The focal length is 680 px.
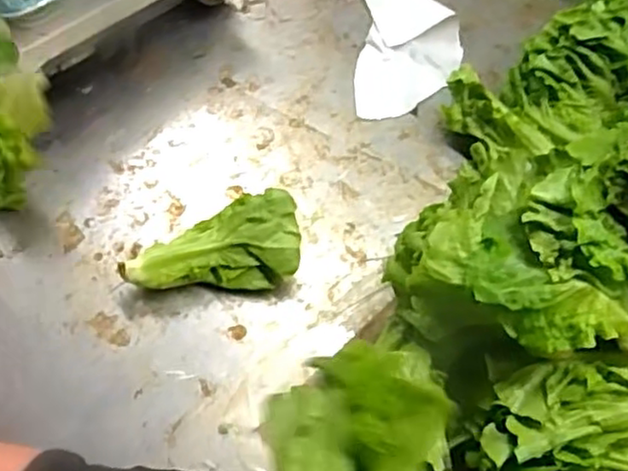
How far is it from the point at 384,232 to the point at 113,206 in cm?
22.5

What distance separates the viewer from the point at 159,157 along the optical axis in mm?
589

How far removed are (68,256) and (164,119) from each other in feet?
0.517

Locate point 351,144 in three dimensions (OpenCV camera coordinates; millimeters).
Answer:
(33, -81, 609)

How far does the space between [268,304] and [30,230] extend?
0.203 m

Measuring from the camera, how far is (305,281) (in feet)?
1.753

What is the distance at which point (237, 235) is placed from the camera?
50.7 centimetres

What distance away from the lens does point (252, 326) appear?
0.512 metres

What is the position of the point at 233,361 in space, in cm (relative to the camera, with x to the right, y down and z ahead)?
(-5.9, 9.2, 49.7)

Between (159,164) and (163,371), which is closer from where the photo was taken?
(163,371)

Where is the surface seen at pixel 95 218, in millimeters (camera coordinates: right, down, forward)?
(-179, -14, 551)

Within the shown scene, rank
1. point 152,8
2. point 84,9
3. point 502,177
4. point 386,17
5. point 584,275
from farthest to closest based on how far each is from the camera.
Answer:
point 386,17 > point 152,8 > point 84,9 > point 502,177 > point 584,275

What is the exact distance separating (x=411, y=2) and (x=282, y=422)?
19.53 inches

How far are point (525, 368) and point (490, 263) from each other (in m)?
0.072

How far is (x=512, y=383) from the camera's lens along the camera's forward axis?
16.84 inches

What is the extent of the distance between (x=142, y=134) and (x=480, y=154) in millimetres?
293

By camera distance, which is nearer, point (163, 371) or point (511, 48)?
point (163, 371)

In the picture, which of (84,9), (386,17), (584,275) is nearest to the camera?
(584,275)

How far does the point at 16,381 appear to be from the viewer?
47.5 cm

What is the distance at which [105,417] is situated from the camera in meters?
0.467

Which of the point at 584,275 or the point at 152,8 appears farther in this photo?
the point at 152,8

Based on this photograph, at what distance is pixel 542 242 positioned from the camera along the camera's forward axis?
411 millimetres

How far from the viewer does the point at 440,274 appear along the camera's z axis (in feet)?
1.374
